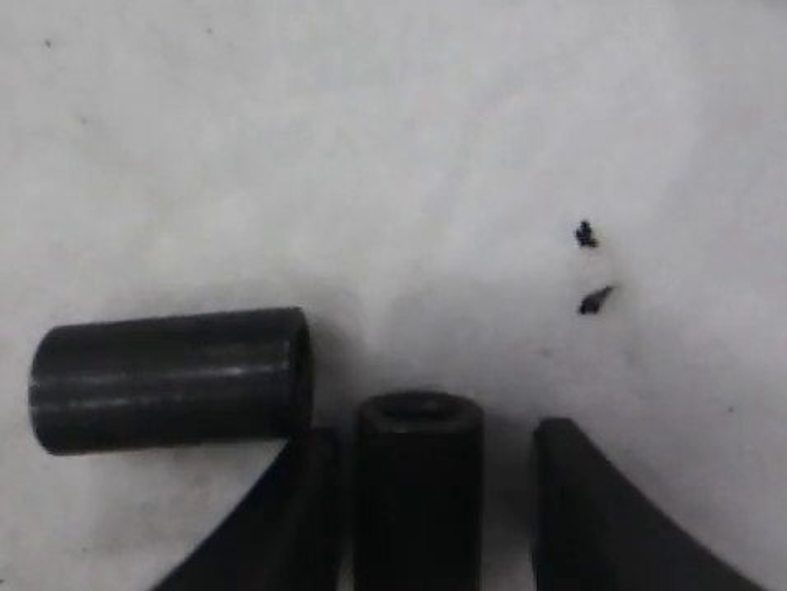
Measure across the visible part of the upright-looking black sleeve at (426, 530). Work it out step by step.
Physical size ≈ 1.7 cm
Opposite edges: (351, 530), (481, 530)
Size in the image = 481 − 351 = 130 px
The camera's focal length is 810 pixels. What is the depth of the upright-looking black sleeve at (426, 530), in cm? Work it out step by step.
Distance from the camera = focal length × physical size ÷ size in the image = 810 × 1.7 ÷ 130 = 10.6 cm
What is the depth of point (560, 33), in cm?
11.5
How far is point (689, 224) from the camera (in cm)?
11.7
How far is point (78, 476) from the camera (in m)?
0.118
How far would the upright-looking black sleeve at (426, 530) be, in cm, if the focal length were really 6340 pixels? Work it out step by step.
Distance from the camera = focal length × physical size ÷ size in the image = 6340 × 1.7 ÷ 130 = 82.9 cm
